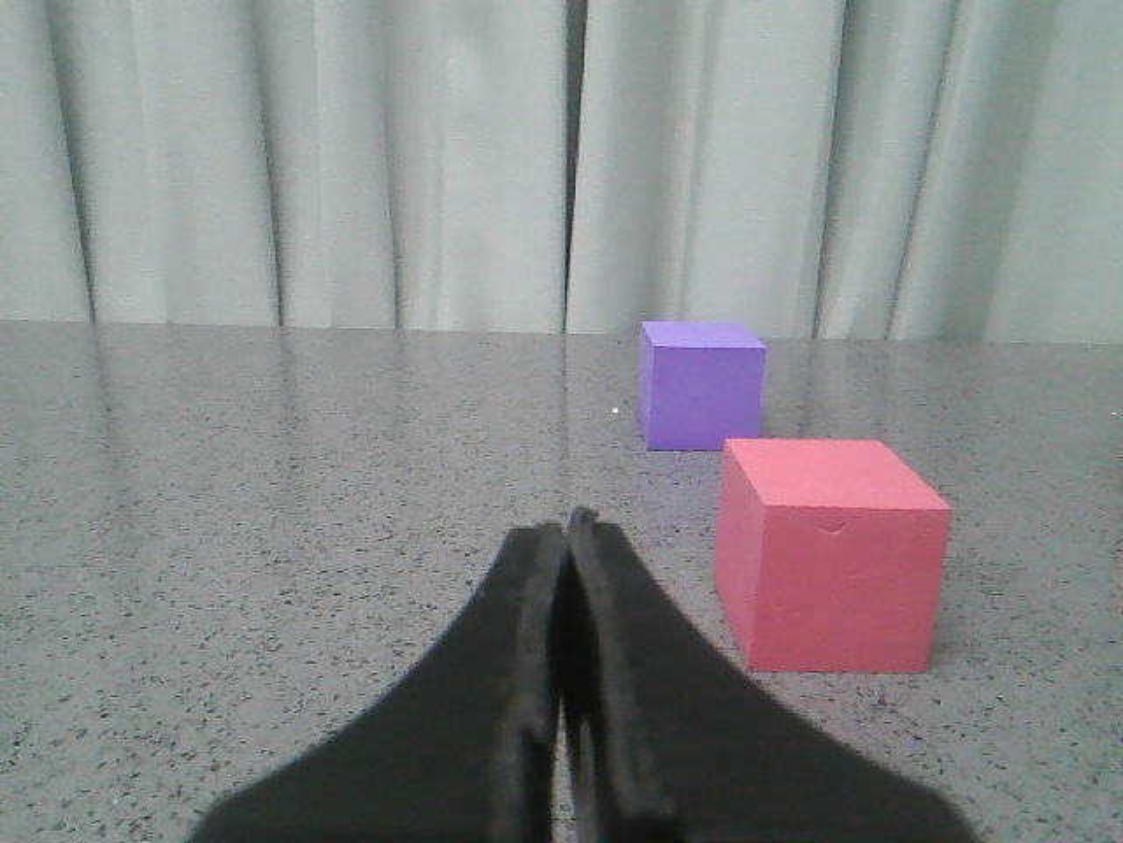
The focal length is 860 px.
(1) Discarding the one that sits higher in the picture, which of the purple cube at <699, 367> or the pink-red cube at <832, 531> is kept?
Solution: the pink-red cube
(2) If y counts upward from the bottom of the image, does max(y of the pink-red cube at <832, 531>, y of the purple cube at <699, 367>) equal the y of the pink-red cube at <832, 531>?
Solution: no
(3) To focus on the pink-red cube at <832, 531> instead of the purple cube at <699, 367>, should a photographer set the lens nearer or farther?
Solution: nearer
